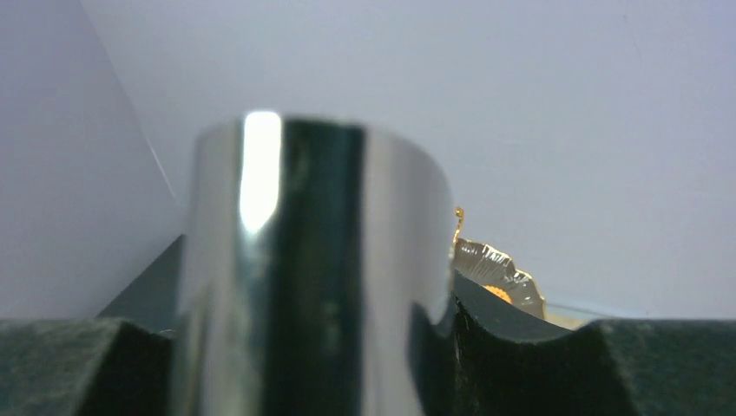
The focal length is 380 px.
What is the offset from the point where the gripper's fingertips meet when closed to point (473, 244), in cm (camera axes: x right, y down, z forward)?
(11.0, 1.8, 26.6)

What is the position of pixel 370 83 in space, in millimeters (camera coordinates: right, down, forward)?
(-7, -182, 522)

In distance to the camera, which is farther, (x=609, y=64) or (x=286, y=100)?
(x=286, y=100)

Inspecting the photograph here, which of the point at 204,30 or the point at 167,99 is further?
the point at 167,99

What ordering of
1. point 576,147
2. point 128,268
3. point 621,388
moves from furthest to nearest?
point 128,268, point 576,147, point 621,388

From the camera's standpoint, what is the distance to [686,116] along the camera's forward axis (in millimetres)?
422

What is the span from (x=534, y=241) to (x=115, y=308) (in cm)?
70.6

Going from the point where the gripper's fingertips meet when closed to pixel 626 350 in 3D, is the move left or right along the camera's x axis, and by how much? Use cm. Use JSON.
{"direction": "right", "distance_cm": 2.4}

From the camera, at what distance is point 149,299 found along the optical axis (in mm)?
647

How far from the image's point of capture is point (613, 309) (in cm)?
62.1

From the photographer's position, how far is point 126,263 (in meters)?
0.74

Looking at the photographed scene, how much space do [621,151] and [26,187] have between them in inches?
32.79

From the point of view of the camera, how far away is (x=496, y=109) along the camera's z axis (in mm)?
487

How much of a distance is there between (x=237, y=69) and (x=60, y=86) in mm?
273

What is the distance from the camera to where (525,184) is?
1.763 ft

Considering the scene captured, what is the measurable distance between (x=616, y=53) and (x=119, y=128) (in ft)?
2.53

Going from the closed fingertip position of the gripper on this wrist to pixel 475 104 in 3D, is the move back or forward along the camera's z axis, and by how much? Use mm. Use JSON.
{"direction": "forward", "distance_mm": 343}

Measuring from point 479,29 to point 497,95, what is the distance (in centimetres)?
8.4

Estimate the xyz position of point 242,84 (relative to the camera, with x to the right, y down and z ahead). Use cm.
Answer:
(-20.8, -20.4, 58.8)

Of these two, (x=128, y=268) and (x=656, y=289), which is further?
(x=128, y=268)

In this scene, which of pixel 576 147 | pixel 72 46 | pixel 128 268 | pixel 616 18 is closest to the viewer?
pixel 616 18

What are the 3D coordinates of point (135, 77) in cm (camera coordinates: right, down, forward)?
(-41.6, -23.8, 64.7)

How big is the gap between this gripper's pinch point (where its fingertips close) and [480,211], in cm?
47.2

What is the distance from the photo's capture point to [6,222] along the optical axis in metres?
0.54

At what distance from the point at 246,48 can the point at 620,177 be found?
546 millimetres

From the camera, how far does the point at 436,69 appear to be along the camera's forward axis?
1.581 feet

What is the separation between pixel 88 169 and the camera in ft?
2.09
